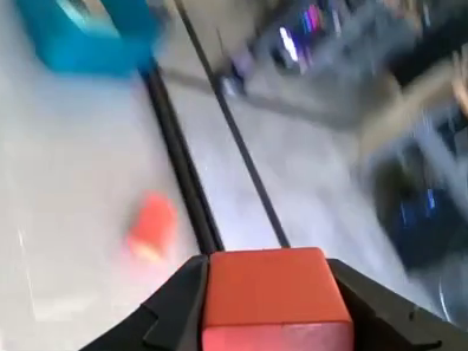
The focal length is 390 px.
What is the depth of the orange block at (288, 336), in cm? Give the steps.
Actual size ≈ 2.9 cm
Edges: (202, 336), (352, 336)
Size in pixels = 352 - 202 = 150 px
Distance from the camera = focal length * actual size / size in pixels = 390 * 2.9 / 150 = 7.5 cm
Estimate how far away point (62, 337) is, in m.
0.28
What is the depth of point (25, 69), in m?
0.38
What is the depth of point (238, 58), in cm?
227.3
